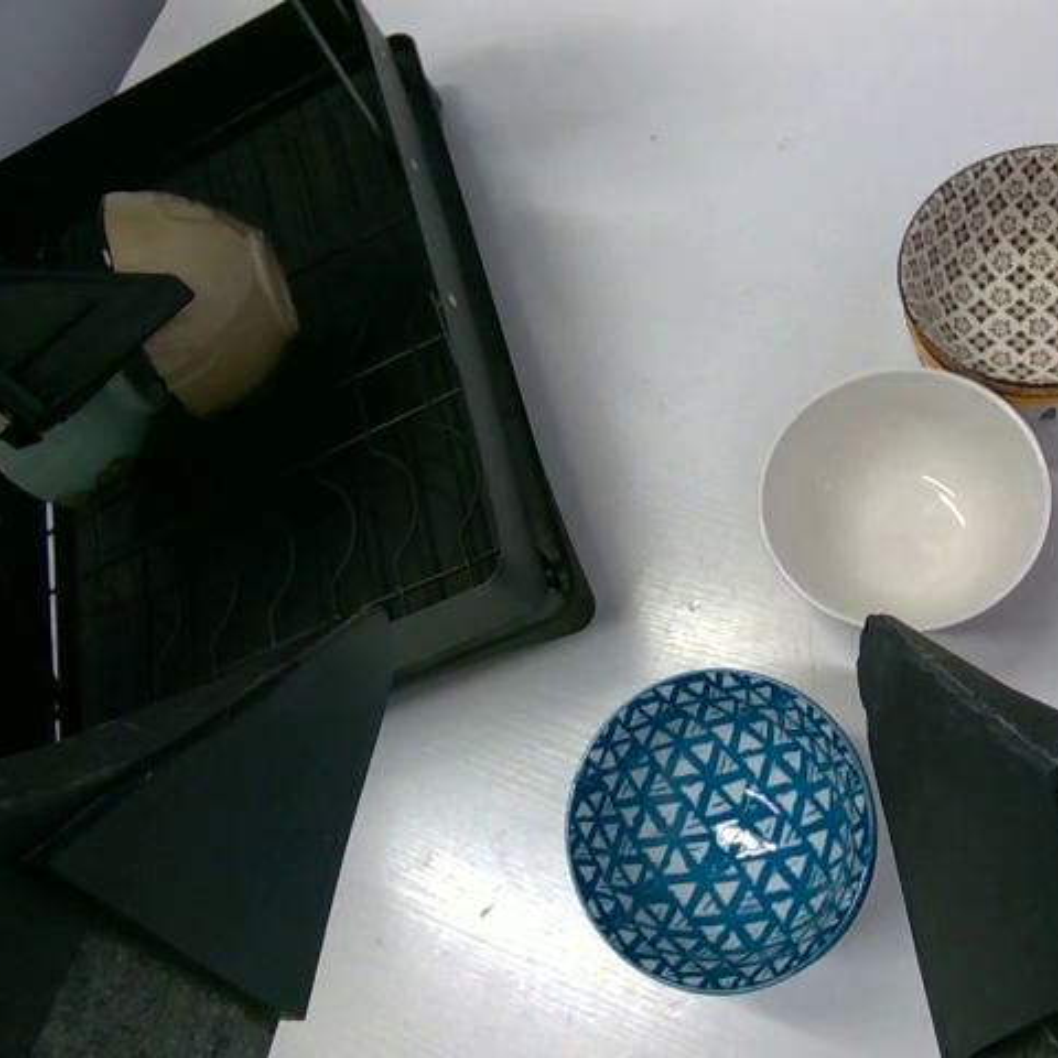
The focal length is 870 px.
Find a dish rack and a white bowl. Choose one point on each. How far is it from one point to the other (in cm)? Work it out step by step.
Dish rack: pixel (375, 479), depth: about 47.5 cm
White bowl: pixel (904, 486), depth: about 40.4 cm
Offset in the image plane: about 26.9 cm
Depth offset = 47.5 - 40.4 = 7.1 cm
Straight-line distance = sqrt(offset in the image plane^2 + depth offset^2) = sqrt(26.9^2 + 7.1^2) = 27.8 cm
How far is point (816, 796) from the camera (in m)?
0.355
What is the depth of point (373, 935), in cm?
42.2
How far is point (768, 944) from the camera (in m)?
0.330
